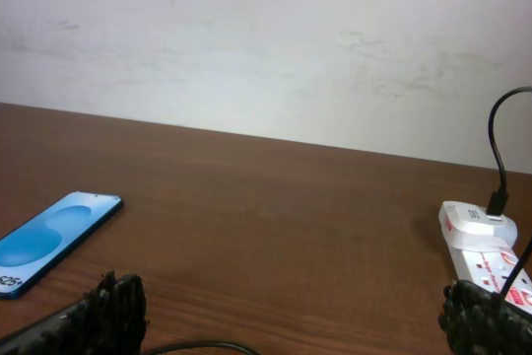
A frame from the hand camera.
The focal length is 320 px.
- Left or right of the gripper: the phone?
- Left
- tcp to the phone along the approach axis, how far
Use millimeters. Don't use digits.
- One hundred seventy-eight millimetres
